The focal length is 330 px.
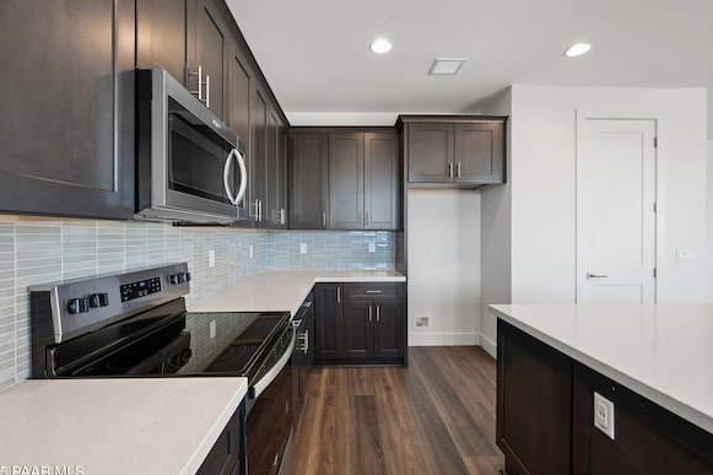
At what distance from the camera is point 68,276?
105 centimetres

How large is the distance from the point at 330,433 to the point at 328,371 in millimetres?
946

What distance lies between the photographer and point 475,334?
3.72 meters

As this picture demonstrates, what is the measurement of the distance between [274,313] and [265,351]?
0.51 m

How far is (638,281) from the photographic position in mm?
3011

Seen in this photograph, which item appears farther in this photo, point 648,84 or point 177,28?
point 648,84

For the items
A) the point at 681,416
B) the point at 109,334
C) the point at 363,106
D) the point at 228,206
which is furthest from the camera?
the point at 363,106

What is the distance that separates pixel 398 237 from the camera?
3.59 meters

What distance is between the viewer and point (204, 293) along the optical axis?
2031 mm

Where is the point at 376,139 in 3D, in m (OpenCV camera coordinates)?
(0.20, -1.01, 3.41)

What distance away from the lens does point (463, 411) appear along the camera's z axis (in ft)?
7.85

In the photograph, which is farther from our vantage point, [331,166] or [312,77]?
[331,166]

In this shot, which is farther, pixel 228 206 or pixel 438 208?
pixel 438 208

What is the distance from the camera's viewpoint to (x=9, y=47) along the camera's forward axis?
557 mm

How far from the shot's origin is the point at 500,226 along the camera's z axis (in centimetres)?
318

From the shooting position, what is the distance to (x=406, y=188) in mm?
3141

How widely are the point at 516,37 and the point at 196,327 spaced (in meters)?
2.52

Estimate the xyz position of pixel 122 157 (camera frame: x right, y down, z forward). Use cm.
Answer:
(-60, -21, 85)

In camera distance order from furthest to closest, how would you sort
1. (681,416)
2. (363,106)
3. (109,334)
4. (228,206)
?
(363,106) → (228,206) → (109,334) → (681,416)

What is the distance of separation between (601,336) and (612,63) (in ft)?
7.68

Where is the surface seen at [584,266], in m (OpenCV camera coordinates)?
(2.01, 0.26, 2.96)

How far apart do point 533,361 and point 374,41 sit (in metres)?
2.08

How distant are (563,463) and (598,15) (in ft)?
7.69
